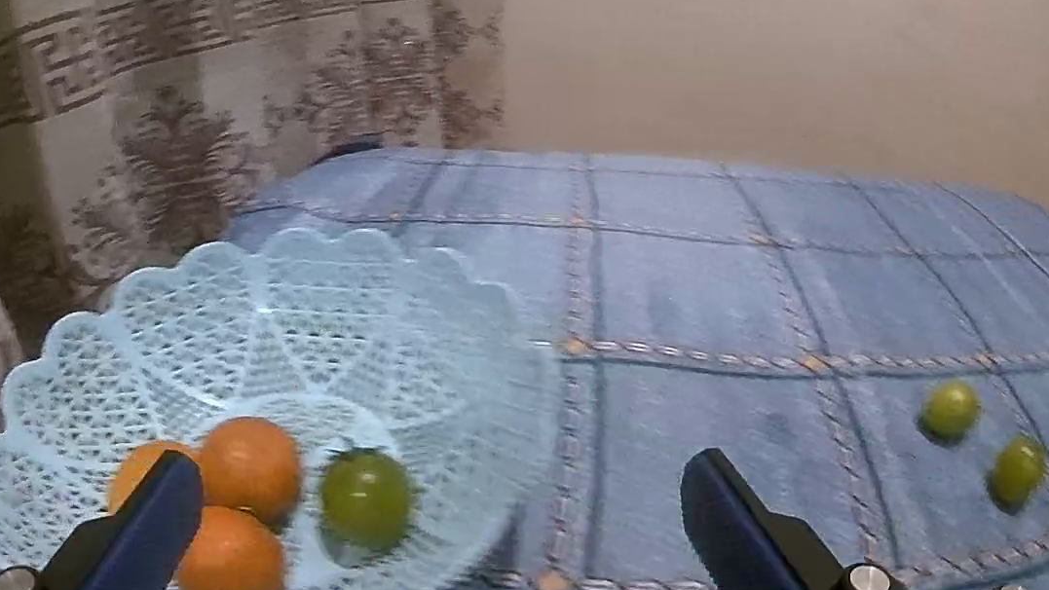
<question>Would the NumPy slice img[:, :img.shape[1] // 2] include the part of the pale blue lattice basket at (348, 339)?</question>
<answer>Yes.</answer>
<question>When the orange at (235, 563) is dragged toward the photo's centre, which side of it leads, right or left?</question>
<answer>Right.</answer>
